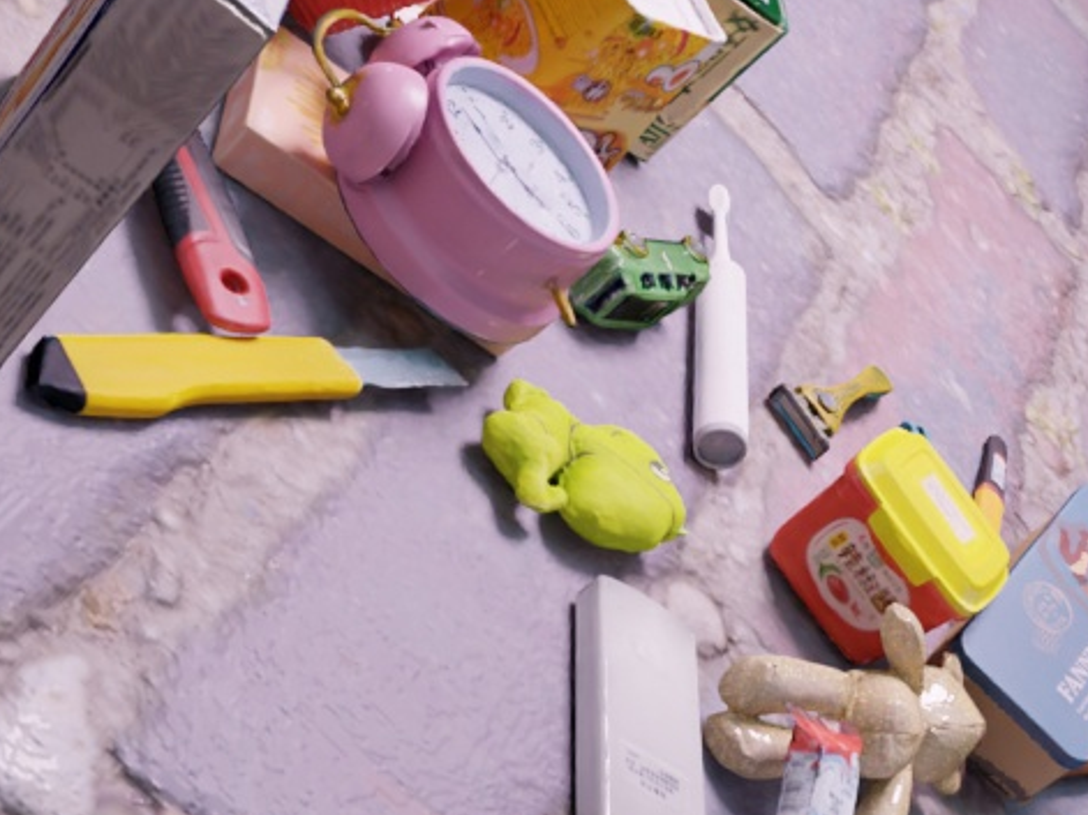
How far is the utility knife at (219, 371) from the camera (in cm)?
78.9
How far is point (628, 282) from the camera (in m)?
1.00
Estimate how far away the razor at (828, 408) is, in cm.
113.5
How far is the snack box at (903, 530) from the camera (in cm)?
99.8
